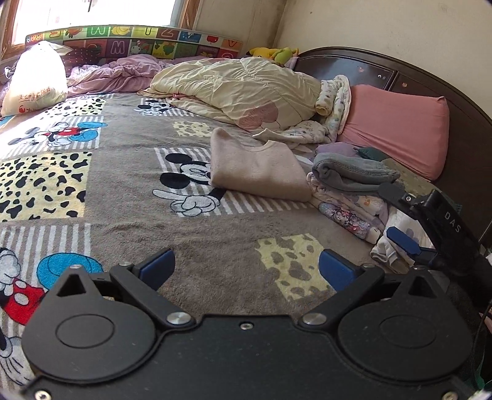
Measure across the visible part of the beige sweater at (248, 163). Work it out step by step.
Real size ≈ 23.8 cm
Edges: (211, 156), (305, 175)
Size in pixels = sqrt((305 - 211)^2 + (175 - 156)^2) = 96 px
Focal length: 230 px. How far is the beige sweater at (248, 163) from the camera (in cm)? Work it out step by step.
Depth = focal length * real size / size in pixels = 230 * 23.8 / 96 = 57.0 cm
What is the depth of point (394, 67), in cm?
84.2
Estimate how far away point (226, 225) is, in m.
0.419
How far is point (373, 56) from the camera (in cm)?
93.7
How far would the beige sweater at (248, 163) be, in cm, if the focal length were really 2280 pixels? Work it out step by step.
Depth = focal length * real size / size in pixels = 2280 * 23.8 / 96 = 565.2 cm
